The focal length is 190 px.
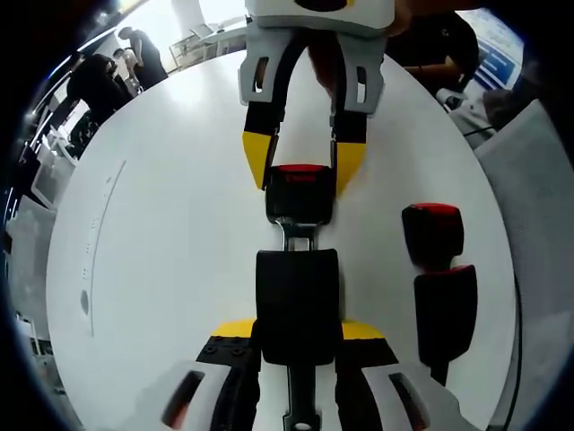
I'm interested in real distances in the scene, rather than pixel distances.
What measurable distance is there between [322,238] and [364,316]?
0.224ft

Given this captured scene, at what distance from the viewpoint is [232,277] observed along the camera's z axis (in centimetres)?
14.0

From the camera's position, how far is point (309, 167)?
136 millimetres

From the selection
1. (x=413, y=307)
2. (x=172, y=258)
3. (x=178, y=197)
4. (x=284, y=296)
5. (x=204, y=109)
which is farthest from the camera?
(x=204, y=109)

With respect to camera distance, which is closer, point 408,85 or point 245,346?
point 245,346

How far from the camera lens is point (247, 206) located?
0.160 metres

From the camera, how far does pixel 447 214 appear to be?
0.371ft

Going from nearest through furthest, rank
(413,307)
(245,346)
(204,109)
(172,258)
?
(245,346), (413,307), (172,258), (204,109)

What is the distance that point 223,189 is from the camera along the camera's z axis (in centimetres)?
16.9

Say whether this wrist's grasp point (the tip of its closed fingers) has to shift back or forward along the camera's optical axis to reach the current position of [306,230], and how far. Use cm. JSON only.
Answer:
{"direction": "forward", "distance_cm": 2.5}

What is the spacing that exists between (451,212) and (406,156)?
0.086 metres

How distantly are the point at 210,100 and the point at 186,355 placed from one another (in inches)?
13.73

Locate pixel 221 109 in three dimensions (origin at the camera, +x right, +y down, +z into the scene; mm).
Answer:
(-109, -174, 221)

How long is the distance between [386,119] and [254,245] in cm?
21.5

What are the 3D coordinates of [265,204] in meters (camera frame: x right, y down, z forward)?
(-0.022, -0.019, 0.138)

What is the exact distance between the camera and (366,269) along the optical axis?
5.32 inches

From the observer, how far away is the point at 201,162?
184 mm

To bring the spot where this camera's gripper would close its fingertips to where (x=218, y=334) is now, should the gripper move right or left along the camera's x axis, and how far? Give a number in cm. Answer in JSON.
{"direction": "left", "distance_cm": 4.3}

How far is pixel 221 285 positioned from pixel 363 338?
110mm

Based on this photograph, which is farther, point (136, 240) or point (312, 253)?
point (136, 240)

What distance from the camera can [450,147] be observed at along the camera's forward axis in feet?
0.574

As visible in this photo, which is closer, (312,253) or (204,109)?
(312,253)

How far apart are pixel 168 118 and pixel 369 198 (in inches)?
13.62

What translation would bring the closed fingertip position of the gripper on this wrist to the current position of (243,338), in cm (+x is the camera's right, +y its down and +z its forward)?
(-2.9, -0.6, -3.6)

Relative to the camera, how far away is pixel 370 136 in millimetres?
181

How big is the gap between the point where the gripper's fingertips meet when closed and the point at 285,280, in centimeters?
3.4

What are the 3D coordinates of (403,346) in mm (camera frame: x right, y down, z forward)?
(84, 91, 111)
